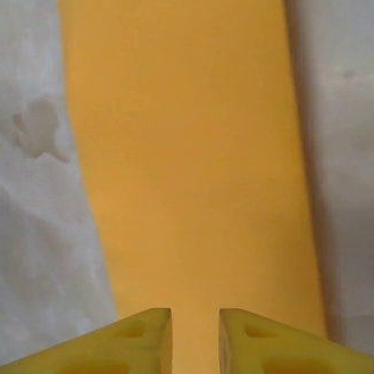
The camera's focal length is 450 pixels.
| move to the paper at (x=183, y=112) in tool frame | Left: 0.003 m, up: 0.027 m, forward: 0.059 m. |
